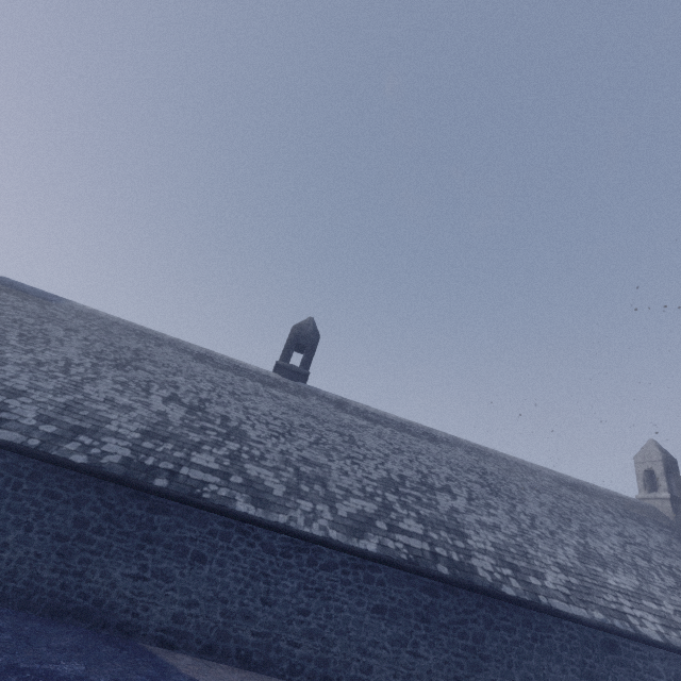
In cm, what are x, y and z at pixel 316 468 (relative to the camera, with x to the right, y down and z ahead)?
(-82, 438, 1162)

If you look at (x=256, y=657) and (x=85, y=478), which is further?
(x=85, y=478)

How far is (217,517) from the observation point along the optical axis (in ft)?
28.5

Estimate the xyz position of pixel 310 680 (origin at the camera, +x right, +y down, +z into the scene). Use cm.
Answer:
(-69, 778, 780)

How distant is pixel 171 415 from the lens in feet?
37.0

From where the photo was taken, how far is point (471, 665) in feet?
28.5

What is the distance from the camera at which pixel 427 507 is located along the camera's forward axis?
11781mm

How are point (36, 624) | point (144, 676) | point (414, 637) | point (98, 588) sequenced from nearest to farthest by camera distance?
point (144, 676) < point (36, 624) < point (98, 588) < point (414, 637)

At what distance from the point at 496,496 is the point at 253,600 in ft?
34.5

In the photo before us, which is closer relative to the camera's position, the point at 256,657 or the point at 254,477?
the point at 256,657

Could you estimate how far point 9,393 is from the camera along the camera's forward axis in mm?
9539

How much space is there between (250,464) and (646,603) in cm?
1385

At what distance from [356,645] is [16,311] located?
16848 millimetres

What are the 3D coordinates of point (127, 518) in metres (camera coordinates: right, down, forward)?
(-5.14, 4.29, 8.20)

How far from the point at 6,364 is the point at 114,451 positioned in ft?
16.8

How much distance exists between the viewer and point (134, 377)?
12.5 metres

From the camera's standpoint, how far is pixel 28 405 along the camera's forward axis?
9367 mm

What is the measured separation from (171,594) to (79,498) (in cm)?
315

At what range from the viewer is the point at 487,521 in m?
12.2

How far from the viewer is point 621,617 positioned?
10.3 m

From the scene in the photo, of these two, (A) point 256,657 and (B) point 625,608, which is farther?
(B) point 625,608

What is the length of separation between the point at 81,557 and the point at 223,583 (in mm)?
3242

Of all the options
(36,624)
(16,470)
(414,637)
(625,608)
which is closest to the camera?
(36,624)
